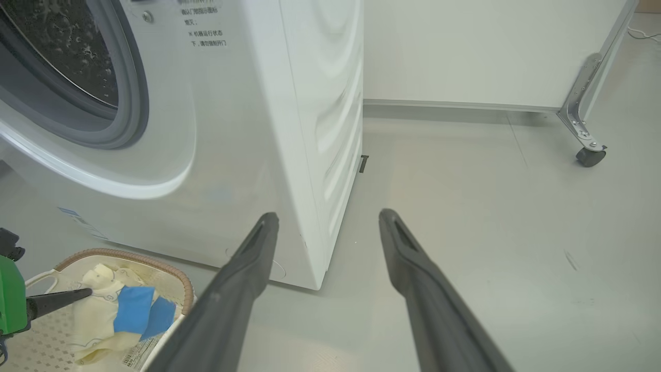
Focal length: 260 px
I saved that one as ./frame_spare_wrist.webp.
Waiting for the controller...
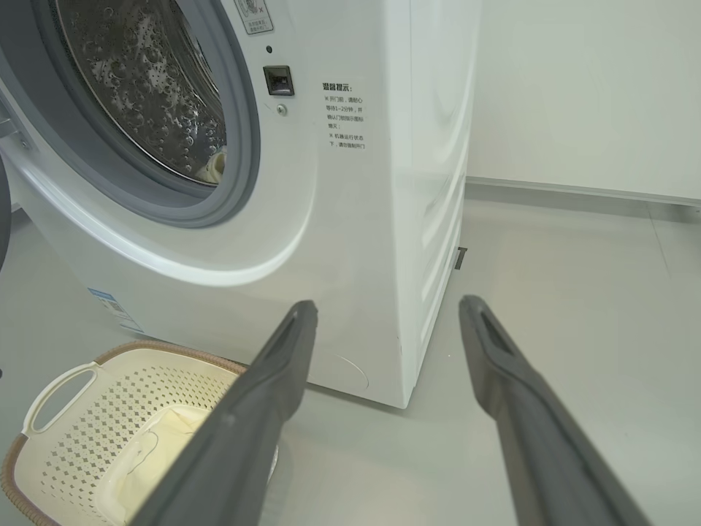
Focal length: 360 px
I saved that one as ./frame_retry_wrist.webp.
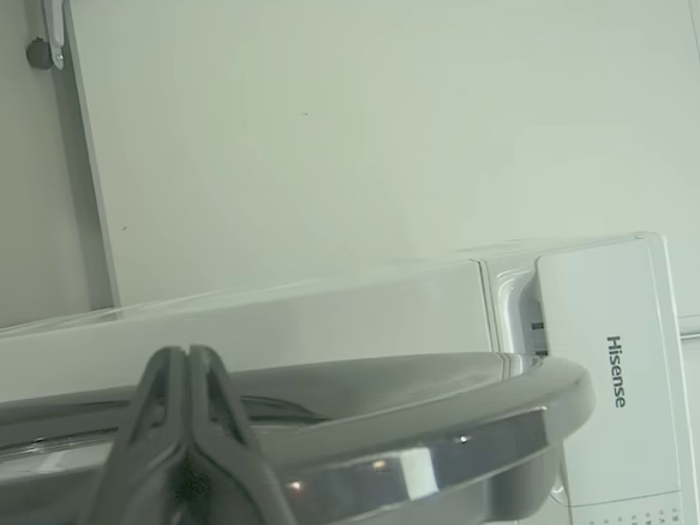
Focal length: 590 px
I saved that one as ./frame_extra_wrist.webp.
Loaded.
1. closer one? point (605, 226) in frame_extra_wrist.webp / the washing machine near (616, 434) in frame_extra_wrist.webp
The washing machine near (616, 434) in frame_extra_wrist.webp.
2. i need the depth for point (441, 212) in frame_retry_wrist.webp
20.1 inches.
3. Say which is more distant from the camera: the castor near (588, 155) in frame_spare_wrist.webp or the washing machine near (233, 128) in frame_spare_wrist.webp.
The castor.
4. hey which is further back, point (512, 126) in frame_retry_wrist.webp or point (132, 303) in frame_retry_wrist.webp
Point (512, 126) in frame_retry_wrist.webp.
